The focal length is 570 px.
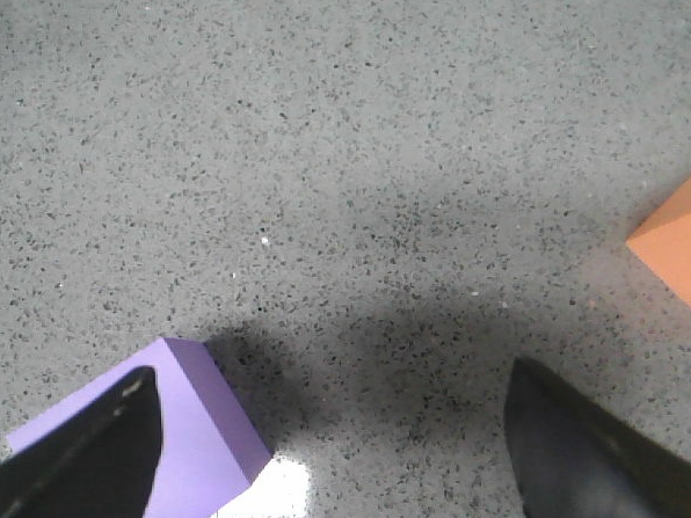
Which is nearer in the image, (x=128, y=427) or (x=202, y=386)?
(x=128, y=427)

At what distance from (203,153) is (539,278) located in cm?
16.8

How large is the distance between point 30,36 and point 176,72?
76 mm

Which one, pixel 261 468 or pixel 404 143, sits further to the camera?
pixel 404 143

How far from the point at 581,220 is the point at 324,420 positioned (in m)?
0.150

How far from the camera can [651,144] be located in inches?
10.94

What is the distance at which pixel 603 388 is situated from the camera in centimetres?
25.6

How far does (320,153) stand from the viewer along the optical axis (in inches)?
10.76

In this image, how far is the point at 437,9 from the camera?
0.289 m

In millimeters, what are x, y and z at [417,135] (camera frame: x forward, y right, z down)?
(276, 35, -60)

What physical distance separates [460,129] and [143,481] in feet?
0.726

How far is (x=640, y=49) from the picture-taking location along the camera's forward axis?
287 millimetres

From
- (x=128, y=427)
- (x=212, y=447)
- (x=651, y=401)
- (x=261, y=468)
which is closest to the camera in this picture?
(x=128, y=427)

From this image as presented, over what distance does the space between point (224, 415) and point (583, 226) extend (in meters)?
0.181

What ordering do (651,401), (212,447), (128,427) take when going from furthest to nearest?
(651,401)
(212,447)
(128,427)

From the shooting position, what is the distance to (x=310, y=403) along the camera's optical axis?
25.2 centimetres

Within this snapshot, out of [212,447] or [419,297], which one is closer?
[212,447]

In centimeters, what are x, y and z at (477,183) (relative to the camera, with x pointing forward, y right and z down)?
(27.2, 6.2, -3.6)

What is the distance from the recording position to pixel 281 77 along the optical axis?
0.280 metres

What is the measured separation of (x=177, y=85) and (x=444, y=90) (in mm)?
131

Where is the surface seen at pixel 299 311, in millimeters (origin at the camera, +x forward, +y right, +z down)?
(259, -21, 24)

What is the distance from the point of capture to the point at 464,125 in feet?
0.911

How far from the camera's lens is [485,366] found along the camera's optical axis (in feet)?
0.841
